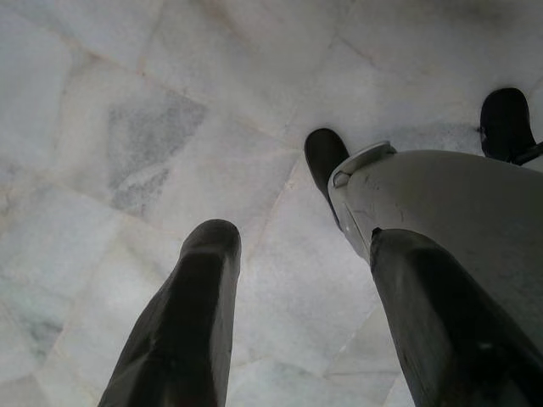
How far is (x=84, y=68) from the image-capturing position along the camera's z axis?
0.60 m

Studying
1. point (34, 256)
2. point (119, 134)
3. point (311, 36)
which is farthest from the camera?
point (34, 256)

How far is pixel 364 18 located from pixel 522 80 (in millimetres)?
278

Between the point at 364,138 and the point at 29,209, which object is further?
the point at 29,209

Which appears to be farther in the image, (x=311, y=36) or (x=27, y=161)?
(x=27, y=161)

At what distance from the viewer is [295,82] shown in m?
0.58

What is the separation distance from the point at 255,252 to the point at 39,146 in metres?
0.46

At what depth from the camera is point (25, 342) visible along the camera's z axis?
741mm

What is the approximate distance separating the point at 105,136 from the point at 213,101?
214mm

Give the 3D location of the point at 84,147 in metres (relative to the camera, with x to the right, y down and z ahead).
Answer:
(-0.355, -0.103, 0.635)

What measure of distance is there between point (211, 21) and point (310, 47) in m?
0.17

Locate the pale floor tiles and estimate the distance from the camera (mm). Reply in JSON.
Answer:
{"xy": [170, 127], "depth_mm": 614}

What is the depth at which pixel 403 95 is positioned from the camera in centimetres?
57.3

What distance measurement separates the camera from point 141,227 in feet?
2.17

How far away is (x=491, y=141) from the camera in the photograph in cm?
56.0

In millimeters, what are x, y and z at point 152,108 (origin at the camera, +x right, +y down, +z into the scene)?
(-218, -167, 609)

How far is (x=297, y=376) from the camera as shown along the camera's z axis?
0.70 meters

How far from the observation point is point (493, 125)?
1.825ft
